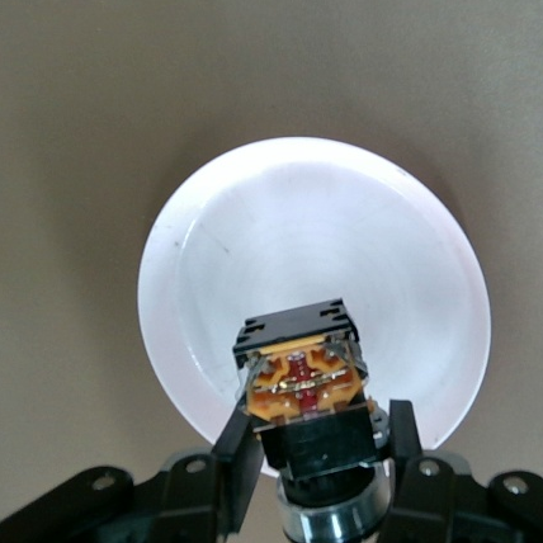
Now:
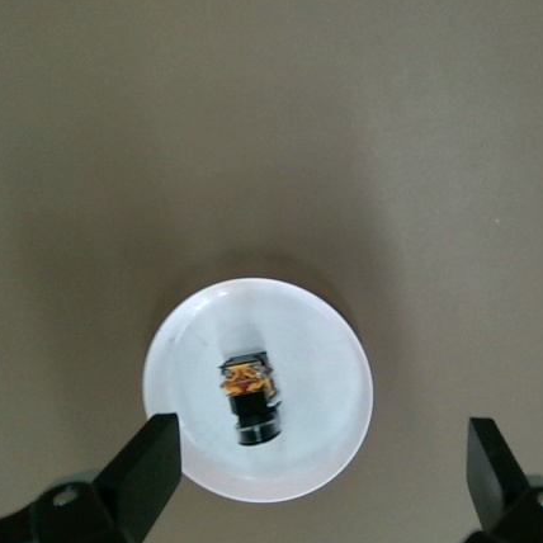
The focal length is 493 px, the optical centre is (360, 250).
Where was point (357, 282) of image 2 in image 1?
[466, 149]
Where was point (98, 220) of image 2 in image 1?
[65, 61]
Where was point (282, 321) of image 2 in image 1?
[341, 215]
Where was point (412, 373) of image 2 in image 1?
out of view
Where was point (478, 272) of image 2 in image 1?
out of view
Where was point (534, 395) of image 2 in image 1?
out of view
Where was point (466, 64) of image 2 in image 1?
out of view
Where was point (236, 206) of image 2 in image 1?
[266, 24]
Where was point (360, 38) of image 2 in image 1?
out of view
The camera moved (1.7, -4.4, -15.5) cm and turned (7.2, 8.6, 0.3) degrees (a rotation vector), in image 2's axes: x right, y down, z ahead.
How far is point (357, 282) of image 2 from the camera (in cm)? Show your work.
Same point in image 1: (466, 149)
Lens distortion: small
With the camera's turn undone = (466, 149) rotated by (-7.2, -8.6, -0.3) degrees = (389, 213)
Parallax in y = 213 − 282 = -69 px
Pixels from centre = 213 − 250 = -37 px
Depth = (focal length × move down − pixels from centre × move ahead) / parallax = (493 × (-4.4) − (-37) × (-15.5)) / (-69) = (-2169.2 − 573.5) / (-69) = -2742.7 / (-69) = 39.7 cm
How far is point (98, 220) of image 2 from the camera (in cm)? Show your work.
Same point in image 1: (65, 61)
Lens distortion: small
With the camera's turn undone = (65, 61) rotated by (-7.2, -8.6, -0.3) degrees = (-32, 115)
Parallax in x = -32 − 98 = -130 px
Pixels from centre = -32 − 360 = -392 px
Depth = (focal length × move right − pixels from centre × move ahead) / parallax = (493 × 1.7 − (-392) × (-15.5)) / (-130) = (838.1 − 6076) / (-130) = -5237.9 / (-130) = 40.3 cm
